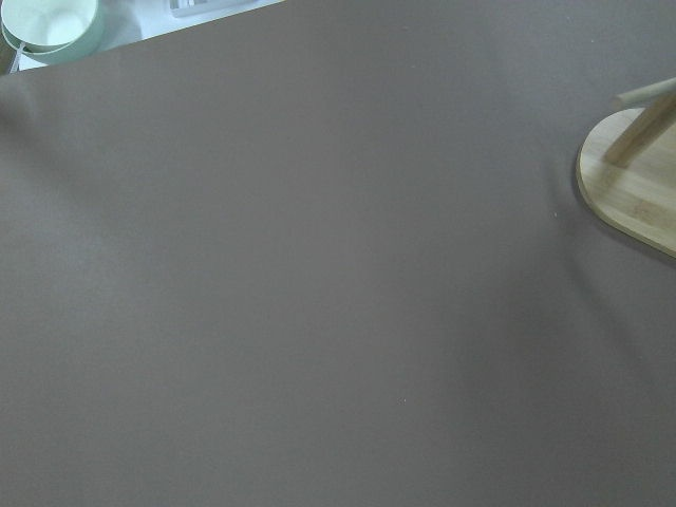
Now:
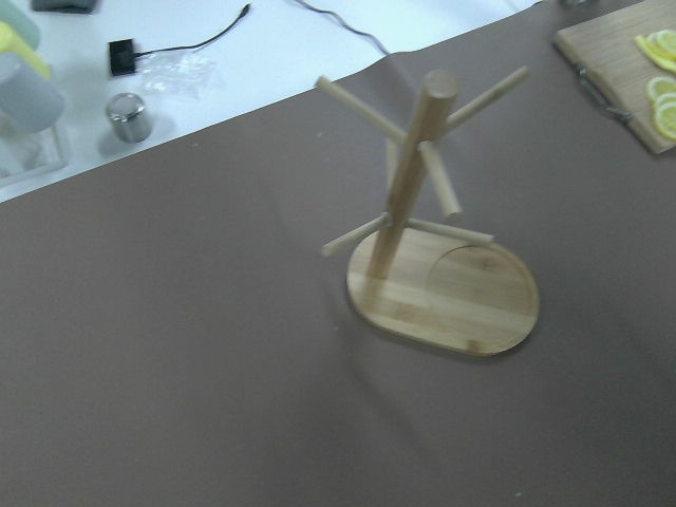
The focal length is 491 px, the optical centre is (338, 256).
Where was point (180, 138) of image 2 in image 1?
out of view
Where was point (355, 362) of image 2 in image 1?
[572, 256]
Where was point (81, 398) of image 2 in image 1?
[275, 234]
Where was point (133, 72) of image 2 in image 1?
out of view
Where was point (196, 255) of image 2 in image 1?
[405, 106]
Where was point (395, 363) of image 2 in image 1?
[621, 267]
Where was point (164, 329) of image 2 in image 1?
[363, 180]
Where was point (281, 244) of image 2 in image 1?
[502, 109]
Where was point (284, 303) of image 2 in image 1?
[498, 176]
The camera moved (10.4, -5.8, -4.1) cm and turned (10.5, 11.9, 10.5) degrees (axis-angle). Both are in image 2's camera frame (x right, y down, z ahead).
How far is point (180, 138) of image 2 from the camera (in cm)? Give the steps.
Match in image 1: out of view, so can't triangulate
Estimated depth ≈ 64.1 cm
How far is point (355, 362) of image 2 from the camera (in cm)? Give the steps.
Match in image 1: (572, 256)
Lens distortion: small
With the camera's turn undone = (572, 256) rotated by (-10.5, -11.9, -10.5) degrees = (463, 312)
Disparity in x = 463 - 355 = 108 px
Pixels from centre = 463 - 338 = 125 px
Depth = (focal length × move right - pixels from centre × move ahead) / disparity = (491 × 10.4 - 125 × (-4.1)) / 108 = (5106.4 - (-512.5)) / 108 = 5618.9 / 108 = 52.0 cm
